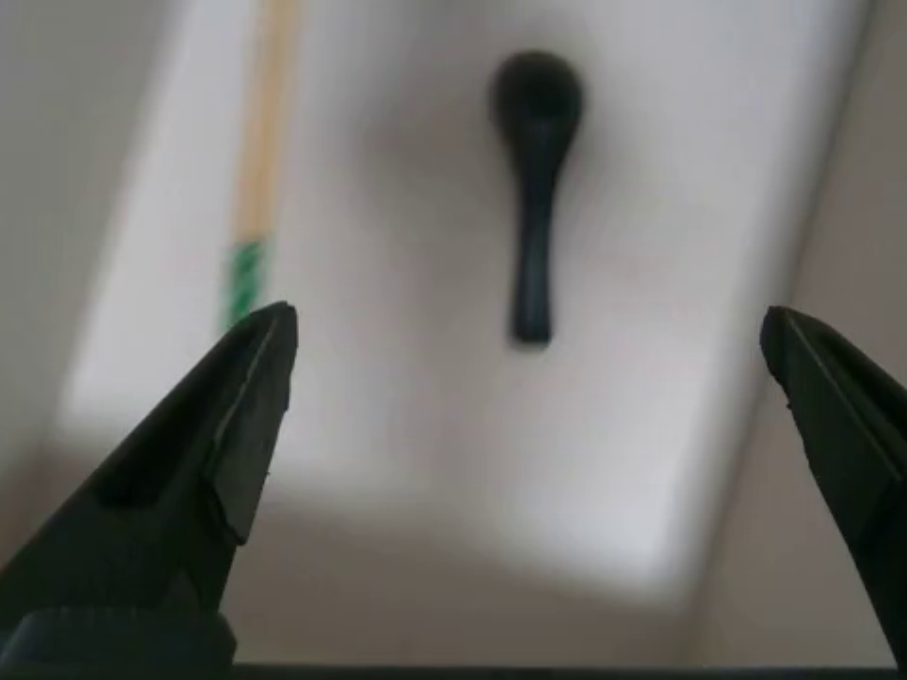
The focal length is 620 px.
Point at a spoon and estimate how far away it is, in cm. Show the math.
Position in the image: (533, 191)
Endpoints: (537, 51), (537, 344)
Size in the image = 344 - 51 = 293 px
Physical size ~ 14.0 cm
Distance = focal length * physical size / size in the image = 620 * 14.0 / 293 = 29.6 cm
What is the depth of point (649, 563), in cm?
33.1
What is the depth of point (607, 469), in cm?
32.4
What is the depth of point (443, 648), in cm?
32.9
